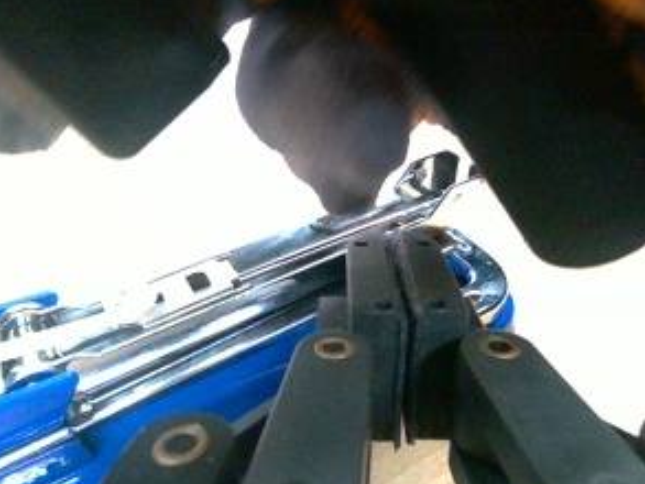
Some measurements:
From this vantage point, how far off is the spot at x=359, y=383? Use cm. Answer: Close to 7.2 cm.
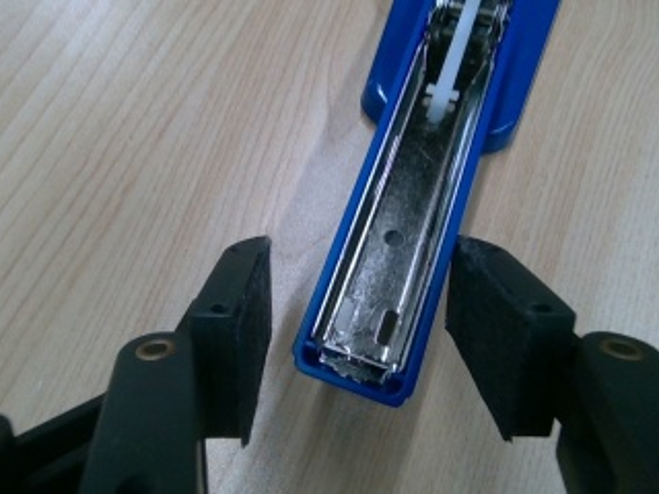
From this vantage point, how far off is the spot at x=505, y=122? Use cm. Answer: Close to 13.5 cm.
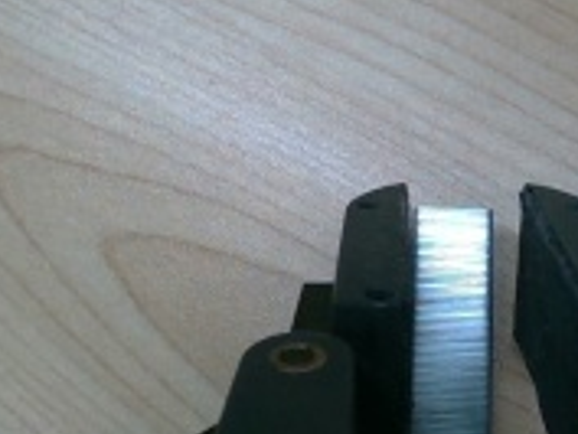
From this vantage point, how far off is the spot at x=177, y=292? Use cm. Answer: Close to 12.1 cm.
